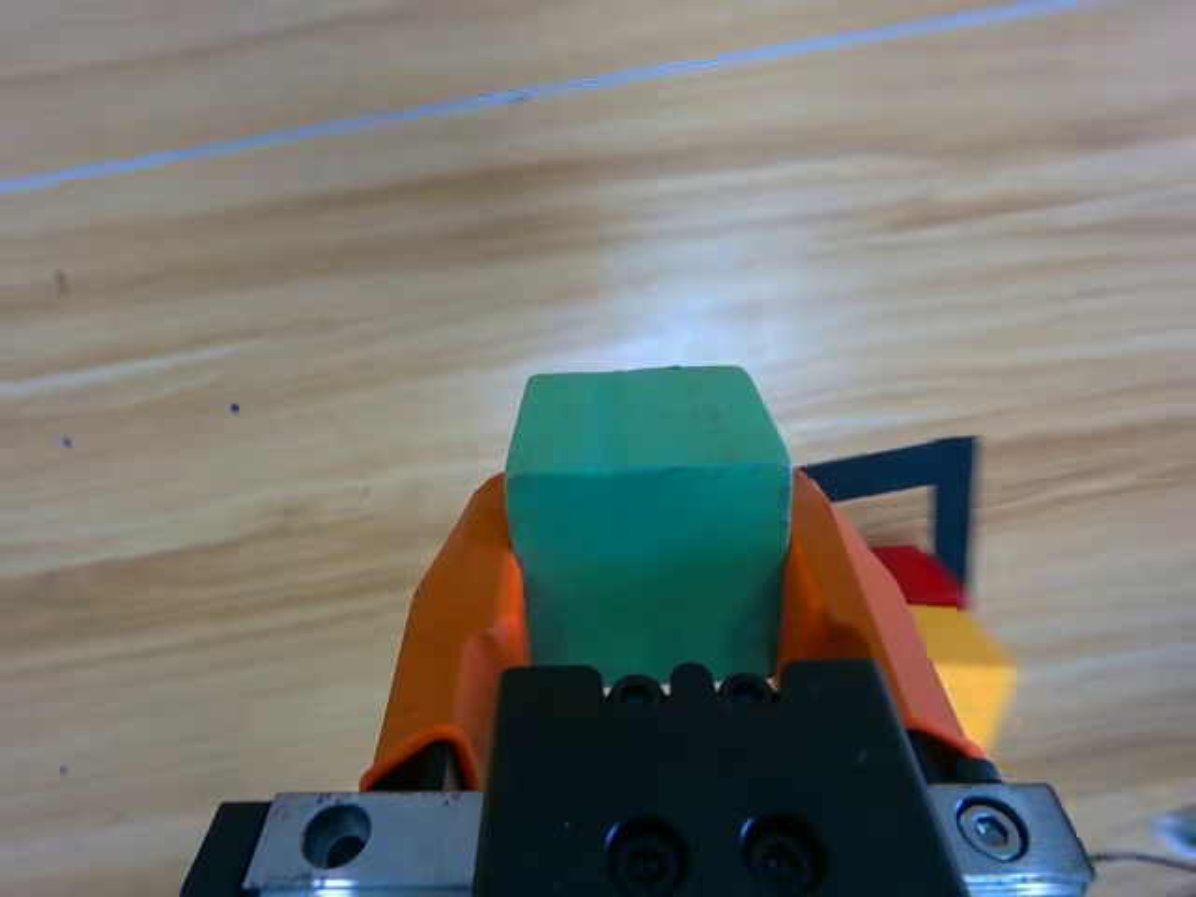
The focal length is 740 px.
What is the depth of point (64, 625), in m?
0.310
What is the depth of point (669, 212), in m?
0.262
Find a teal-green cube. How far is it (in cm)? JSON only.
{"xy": [649, 477], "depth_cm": 10.7}
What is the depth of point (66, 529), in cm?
29.4
